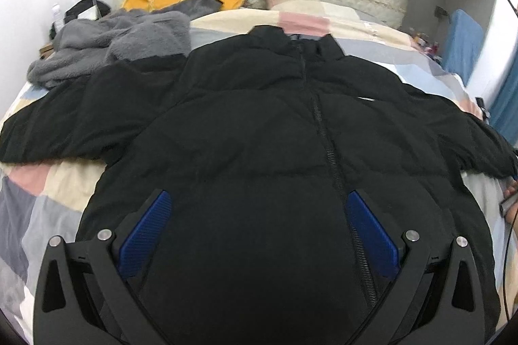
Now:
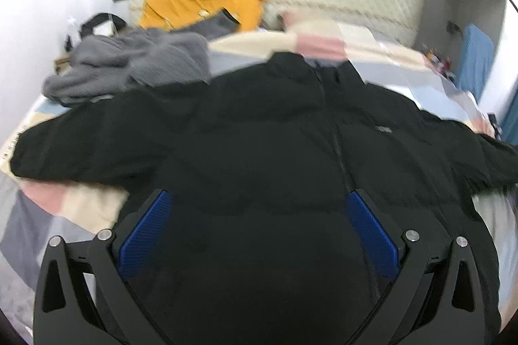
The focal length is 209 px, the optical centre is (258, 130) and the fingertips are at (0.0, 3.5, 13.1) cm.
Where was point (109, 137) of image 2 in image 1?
[89, 112]
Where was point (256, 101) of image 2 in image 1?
[234, 70]
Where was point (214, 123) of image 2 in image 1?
[191, 92]
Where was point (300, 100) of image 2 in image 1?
[280, 69]
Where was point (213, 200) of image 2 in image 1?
[190, 166]
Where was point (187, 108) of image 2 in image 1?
[165, 80]
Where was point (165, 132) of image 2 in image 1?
[143, 103]
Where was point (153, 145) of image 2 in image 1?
[131, 115]
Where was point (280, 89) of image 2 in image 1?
[259, 59]
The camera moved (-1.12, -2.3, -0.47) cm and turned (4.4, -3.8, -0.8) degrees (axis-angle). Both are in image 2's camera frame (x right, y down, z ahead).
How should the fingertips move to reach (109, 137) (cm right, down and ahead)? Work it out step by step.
In image 1: (89, 112)
Lens distortion: too large to triangulate
Estimated depth ≈ 25.9 cm
Right of the camera ≈ -22.5 cm
Down from the camera ≈ 1.1 cm
From the fingertips = (right, down, depth) − fingertips = (-22.5, 1.1, 25.9) − (0.0, 3.5, 13.1) = (-22.5, -2.4, 12.8) cm
If I closed now, would that point be between the fingertips? no
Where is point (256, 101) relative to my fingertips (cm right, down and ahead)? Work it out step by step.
In image 1: (234, 70)
Lens distortion: too large to triangulate
Estimated depth ≈ 34.1 cm
Right of the camera = (x − centre x) × depth ÷ focal length = (256 − 258) × 34.1 ÷ 209 = -0.3 cm
Down from the camera = (y − centre y) × depth ÷ focal length = (101 − 130) × 34.1 ÷ 209 = -4.7 cm
From the fingertips = (right, down, depth) − fingertips = (-0.3, -4.7, 34.1) − (0.0, 3.5, 13.1) = (-0.3, -8.2, 21.0) cm
If I closed now, would that point be between the fingertips? no
